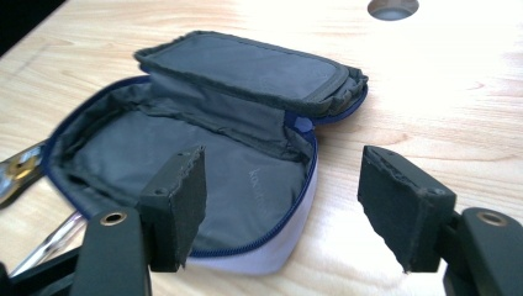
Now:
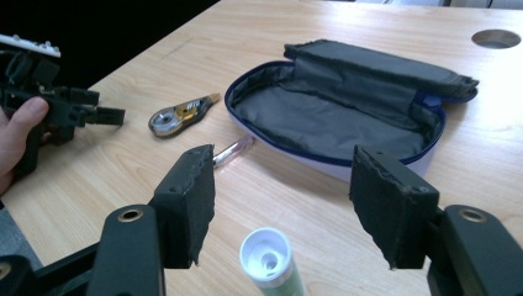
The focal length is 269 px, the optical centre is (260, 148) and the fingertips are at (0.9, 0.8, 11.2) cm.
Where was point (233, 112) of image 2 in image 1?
[54, 176]
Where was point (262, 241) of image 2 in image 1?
out of view
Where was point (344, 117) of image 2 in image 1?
[214, 150]
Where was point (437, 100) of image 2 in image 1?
[308, 124]
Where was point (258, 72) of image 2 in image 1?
[100, 100]
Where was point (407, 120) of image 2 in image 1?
[287, 144]
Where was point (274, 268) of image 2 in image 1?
out of view
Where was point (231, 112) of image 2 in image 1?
[52, 177]
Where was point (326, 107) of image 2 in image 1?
[191, 138]
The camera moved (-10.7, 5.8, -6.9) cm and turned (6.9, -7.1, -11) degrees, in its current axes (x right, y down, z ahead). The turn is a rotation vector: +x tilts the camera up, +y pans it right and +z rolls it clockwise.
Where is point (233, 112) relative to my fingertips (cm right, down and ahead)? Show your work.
In image 1: (54, 176)
Lens distortion: small
Without the rotation = (54, 176) rotated by (-6.9, 7.1, 11) degrees = (96, 171)
Shift in x = 96 - 233 = -137 px
Pixels from centre = 96 - 260 = -164 px
Depth = (focal length * move right - pixels from centre * move ahead) / shift = (269 * (-10.7) - (-164) * (-6.9)) / (-137) = (-2878.3 - 1131.6) / (-137) = -4009.9 / (-137) = 29.3 cm
Right of the camera = (x - centre x) * depth / focal length = (233 - 260) * 29.3 / 269 = -2.9 cm
Down from the camera = (y - centre y) * depth / focal length = (112 - 148) * 29.3 / 269 = -3.9 cm
Offset = (right, down, depth) - fingertips = (-2.9, -3.9, 29.3) - (0.9, 0.8, 11.2) = (-3.8, -4.7, 18.1) cm
Between the fingers? no
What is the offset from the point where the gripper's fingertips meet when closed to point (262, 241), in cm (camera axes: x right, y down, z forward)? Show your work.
In image 1: out of view, so can't triangulate
Depth by eye ~ 13.6 cm
Right of the camera = (x - centre x) * depth / focal length = (262 - 260) * 13.6 / 269 = 0.1 cm
Down from the camera = (y - centre y) * depth / focal length = (241 - 148) * 13.6 / 269 = 4.7 cm
Offset = (right, down, depth) - fingertips = (0.1, 4.7, 13.6) - (0.9, 0.8, 11.2) = (-0.8, 3.9, 2.4) cm
Between the fingers? no
